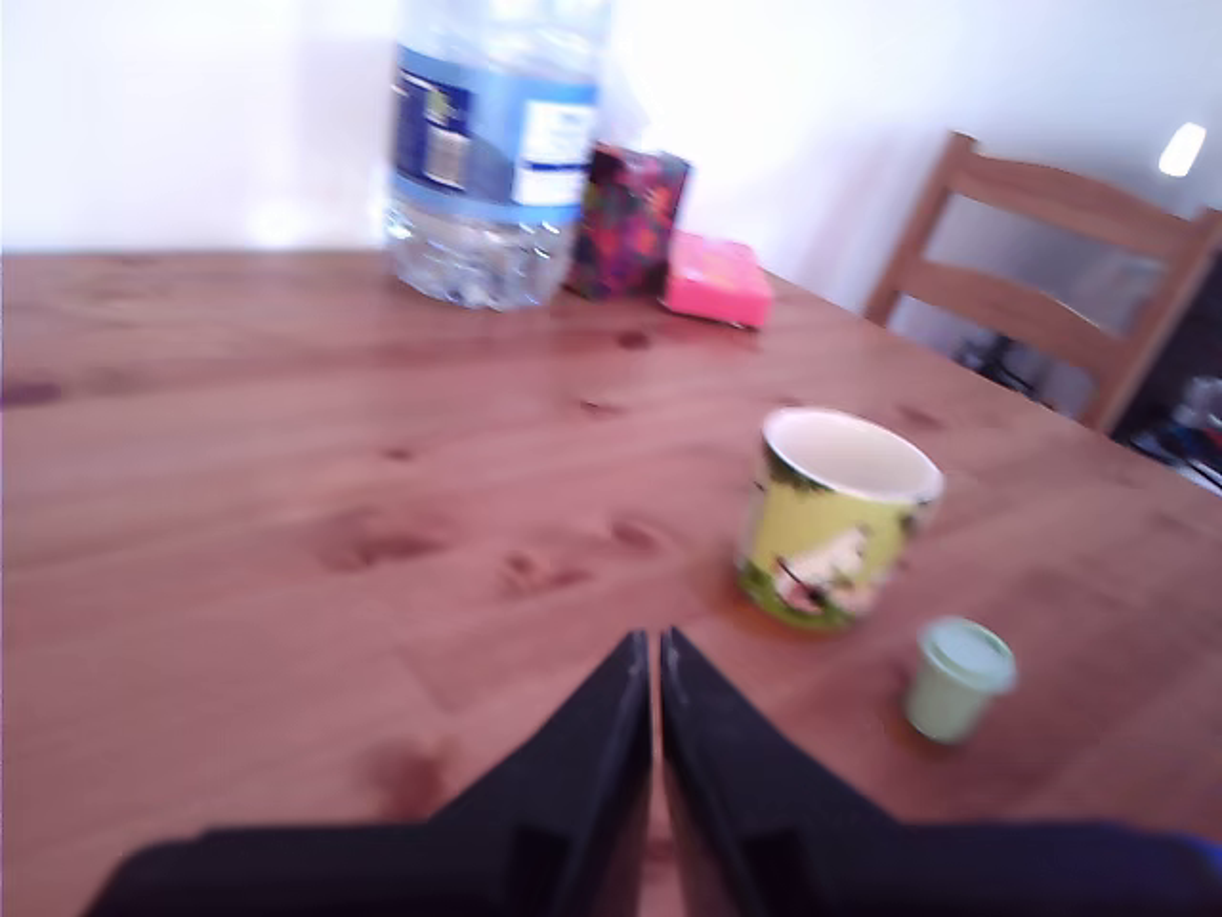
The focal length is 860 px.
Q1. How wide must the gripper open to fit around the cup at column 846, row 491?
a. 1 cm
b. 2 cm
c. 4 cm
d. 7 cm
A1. d

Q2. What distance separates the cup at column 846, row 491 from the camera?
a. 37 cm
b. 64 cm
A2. a

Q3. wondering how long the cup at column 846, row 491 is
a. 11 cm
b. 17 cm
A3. a

